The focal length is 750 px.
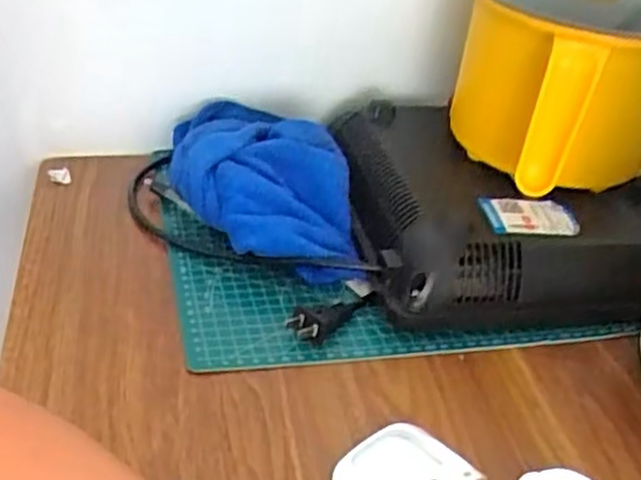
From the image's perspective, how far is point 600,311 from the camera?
0.547m

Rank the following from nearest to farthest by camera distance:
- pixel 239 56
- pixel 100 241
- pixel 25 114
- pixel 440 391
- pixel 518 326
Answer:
1. pixel 440 391
2. pixel 518 326
3. pixel 100 241
4. pixel 239 56
5. pixel 25 114

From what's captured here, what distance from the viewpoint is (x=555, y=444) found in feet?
1.492

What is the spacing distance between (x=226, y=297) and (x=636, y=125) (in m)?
0.315

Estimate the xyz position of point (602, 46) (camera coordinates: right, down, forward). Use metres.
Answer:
(0.176, -0.120, 0.503)

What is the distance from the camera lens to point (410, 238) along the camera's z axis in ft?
1.730

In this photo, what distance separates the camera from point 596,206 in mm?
623

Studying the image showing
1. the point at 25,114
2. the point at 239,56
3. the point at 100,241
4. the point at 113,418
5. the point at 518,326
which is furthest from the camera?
the point at 25,114

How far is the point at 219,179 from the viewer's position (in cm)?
57.3

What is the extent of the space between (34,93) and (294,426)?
939 millimetres

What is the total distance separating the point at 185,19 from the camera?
87.6cm

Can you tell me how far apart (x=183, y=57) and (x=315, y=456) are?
653 millimetres

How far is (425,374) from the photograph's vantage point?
19.43 inches

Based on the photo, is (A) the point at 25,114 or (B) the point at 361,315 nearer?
(B) the point at 361,315

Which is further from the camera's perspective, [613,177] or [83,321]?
[613,177]

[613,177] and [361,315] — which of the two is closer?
[361,315]

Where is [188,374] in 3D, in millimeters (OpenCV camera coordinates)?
(-83, 84, 465)

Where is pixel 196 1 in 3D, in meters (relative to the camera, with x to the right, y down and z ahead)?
(-0.132, -0.250, 0.809)

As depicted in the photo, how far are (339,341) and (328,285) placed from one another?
55 mm

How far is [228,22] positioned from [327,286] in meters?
0.377

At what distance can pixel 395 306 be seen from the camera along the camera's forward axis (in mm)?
514

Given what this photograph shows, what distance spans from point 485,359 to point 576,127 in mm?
166

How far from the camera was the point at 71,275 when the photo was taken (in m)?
0.540
